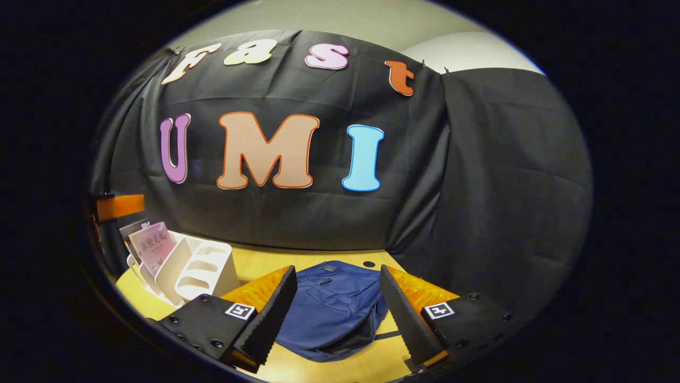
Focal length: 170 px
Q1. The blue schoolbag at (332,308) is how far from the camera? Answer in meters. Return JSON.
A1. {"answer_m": 0.287}

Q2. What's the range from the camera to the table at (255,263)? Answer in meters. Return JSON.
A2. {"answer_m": 0.564}

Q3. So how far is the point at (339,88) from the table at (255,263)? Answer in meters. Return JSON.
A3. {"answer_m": 0.872}

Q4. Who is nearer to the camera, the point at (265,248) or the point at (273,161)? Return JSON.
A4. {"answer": "point at (273,161)"}

